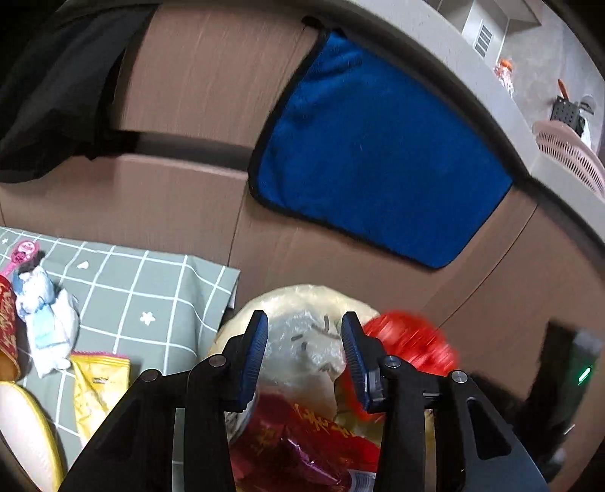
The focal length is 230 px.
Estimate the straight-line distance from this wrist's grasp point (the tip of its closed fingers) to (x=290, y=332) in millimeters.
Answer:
70

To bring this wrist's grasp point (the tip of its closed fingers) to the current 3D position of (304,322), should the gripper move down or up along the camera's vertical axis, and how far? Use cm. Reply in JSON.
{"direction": "down", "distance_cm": 2.5}

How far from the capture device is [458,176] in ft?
0.778

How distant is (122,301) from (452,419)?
0.817 feet

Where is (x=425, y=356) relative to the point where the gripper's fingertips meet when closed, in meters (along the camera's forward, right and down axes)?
(0.016, 0.092, 0.041)

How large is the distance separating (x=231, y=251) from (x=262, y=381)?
6.17 inches

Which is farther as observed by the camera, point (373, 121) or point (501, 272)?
point (501, 272)

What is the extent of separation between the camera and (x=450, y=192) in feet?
0.824

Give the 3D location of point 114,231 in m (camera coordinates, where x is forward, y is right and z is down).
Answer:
(0.201, -0.218, -0.029)

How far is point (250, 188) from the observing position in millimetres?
204

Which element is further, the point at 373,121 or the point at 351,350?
the point at 373,121

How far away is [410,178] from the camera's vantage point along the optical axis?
229mm

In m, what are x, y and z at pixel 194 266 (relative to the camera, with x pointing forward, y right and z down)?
(0.243, -0.124, 0.012)

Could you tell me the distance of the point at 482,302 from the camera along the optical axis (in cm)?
32.9

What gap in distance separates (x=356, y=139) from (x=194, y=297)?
0.221 metres

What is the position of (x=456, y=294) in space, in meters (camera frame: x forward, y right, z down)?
(0.384, 0.302, 0.075)

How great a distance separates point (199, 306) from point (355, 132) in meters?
0.228

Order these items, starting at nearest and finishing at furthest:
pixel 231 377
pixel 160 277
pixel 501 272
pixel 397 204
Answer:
pixel 231 377 < pixel 160 277 < pixel 397 204 < pixel 501 272

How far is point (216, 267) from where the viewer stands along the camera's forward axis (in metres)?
0.260

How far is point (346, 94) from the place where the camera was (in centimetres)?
16.3

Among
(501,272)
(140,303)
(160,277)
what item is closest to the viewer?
(140,303)

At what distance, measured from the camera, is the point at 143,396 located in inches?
2.05

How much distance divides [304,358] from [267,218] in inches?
5.71

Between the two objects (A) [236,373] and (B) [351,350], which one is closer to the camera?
(A) [236,373]

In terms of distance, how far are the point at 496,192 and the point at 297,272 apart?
13.51 inches

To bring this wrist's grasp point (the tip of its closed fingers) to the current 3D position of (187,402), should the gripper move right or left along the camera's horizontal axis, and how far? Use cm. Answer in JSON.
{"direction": "left", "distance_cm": 3.4}

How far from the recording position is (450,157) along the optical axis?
0.218 meters
